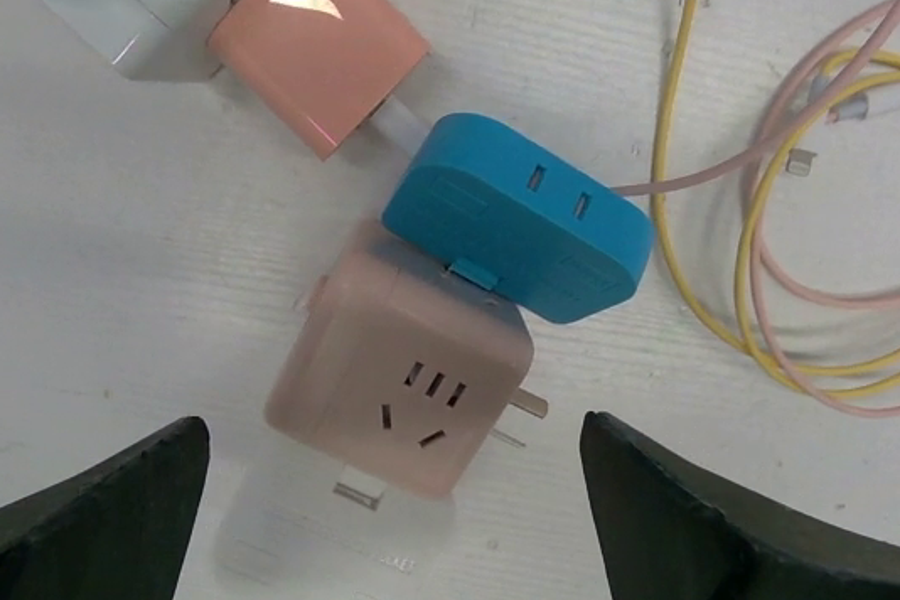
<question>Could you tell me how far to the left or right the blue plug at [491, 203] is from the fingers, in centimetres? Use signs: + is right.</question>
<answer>2.2</answer>
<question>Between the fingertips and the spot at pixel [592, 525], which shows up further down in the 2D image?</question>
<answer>the spot at pixel [592, 525]</answer>
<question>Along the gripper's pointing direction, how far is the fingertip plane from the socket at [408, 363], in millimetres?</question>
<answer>21</answer>
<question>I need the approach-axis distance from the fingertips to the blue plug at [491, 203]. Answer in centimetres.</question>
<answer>4.0</answer>
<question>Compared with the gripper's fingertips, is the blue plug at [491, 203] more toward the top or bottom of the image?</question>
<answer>top</answer>
